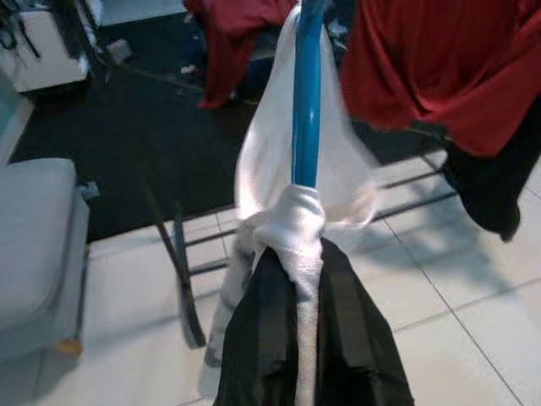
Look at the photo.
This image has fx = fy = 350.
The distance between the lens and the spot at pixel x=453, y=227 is 44.7 inches.
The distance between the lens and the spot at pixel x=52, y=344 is 30.7 inches.
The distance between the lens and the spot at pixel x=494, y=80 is 25.1 inches.
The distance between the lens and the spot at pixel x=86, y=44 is 22.8 inches.
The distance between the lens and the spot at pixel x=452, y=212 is 46.3 inches.
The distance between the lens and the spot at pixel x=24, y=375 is 34.5 inches.
